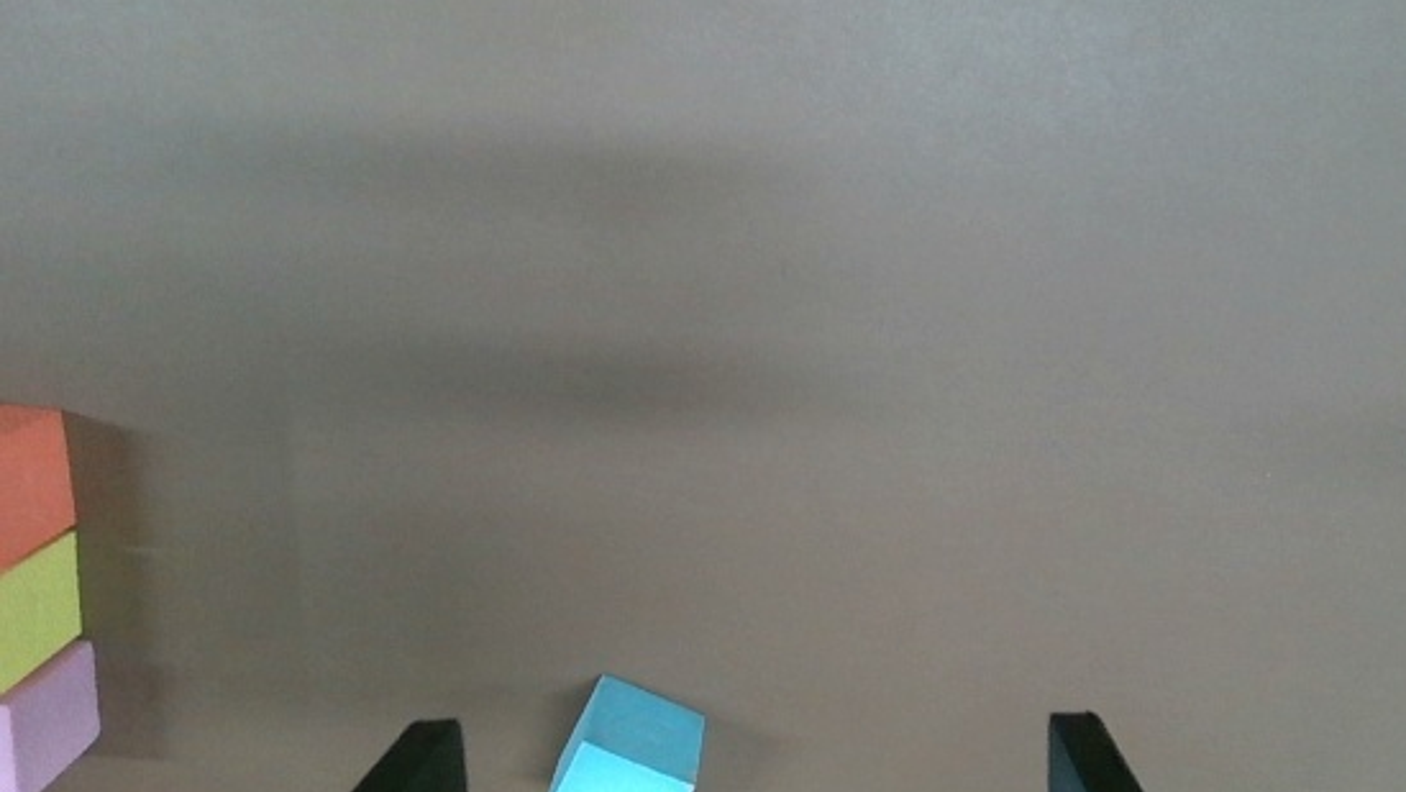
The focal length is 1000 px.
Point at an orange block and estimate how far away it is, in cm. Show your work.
Pixel: (37, 493)
Edge pixels: (37, 408), (37, 549)
Size in pixels = 549 - 408 = 141 px
Real size ~ 6.9 cm
Distance = focal length * real size / size in pixels = 1000 * 6.9 / 141 = 48.9 cm
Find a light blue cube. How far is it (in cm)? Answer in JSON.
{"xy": [628, 767], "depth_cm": 48.2}
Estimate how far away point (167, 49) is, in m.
0.44
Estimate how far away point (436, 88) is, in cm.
44.7
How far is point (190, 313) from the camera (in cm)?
47.3
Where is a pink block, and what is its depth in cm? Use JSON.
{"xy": [47, 716], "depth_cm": 49.2}
